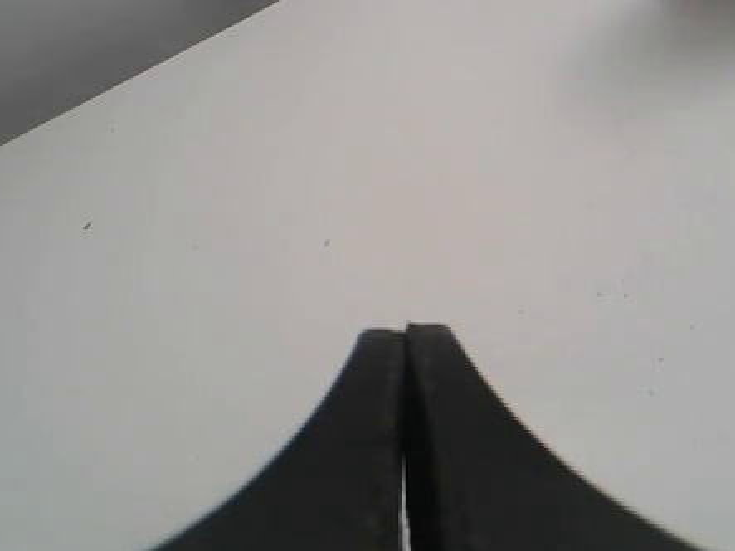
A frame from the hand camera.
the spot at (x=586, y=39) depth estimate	42.2 cm.
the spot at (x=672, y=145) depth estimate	34.3 cm.
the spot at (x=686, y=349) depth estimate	28.2 cm.
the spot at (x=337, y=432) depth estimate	8.7 cm.
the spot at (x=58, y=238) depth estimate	53.5 cm.
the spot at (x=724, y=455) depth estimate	25.5 cm.
